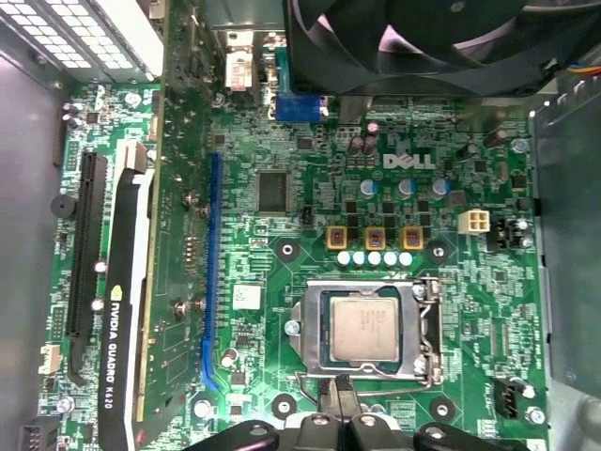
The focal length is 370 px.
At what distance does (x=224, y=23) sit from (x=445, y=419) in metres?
0.204

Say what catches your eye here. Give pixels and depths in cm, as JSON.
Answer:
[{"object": "green motherboard", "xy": [264, 244], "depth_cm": 18.6}, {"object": "black fan", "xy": [423, 38], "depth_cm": 10.9}, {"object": "cpu", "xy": [368, 331], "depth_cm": 17.5}, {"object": "graphics card", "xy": [127, 311], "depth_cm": 11.3}]

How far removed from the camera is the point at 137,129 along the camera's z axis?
19.4cm

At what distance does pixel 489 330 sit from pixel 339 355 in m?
0.075

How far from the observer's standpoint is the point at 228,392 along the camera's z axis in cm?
17.7

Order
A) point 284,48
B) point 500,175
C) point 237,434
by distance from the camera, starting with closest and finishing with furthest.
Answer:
point 237,434 < point 284,48 < point 500,175

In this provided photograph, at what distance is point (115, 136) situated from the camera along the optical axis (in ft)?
0.635

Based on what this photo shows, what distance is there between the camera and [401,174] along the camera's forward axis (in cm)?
19.0

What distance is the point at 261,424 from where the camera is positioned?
99mm

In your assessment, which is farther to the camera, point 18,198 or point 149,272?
point 18,198

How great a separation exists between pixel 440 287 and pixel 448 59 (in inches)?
4.05

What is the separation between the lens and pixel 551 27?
0.378 ft

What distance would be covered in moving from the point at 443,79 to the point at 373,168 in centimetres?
6.0

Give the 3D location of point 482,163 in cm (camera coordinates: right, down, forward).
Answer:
(9.3, -3.4, 19.0)

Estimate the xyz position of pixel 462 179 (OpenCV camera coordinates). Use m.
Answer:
(0.083, -0.026, 0.190)

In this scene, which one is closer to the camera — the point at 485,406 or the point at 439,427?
the point at 439,427

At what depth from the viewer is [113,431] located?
111 millimetres

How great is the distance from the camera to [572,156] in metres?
0.173
